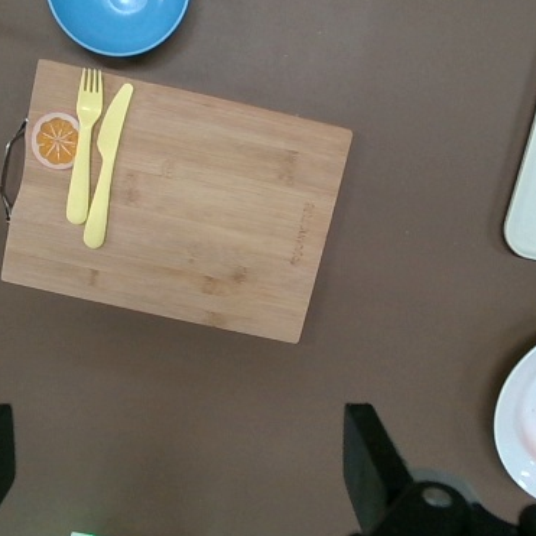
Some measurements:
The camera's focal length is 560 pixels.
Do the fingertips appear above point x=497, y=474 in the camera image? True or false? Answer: True.
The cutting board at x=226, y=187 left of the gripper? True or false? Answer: False.
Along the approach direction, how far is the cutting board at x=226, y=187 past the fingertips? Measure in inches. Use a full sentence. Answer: For the fingertips to be even with the cutting board at x=226, y=187, the arm must advance 16.7 inches.
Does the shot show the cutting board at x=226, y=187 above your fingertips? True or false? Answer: True.
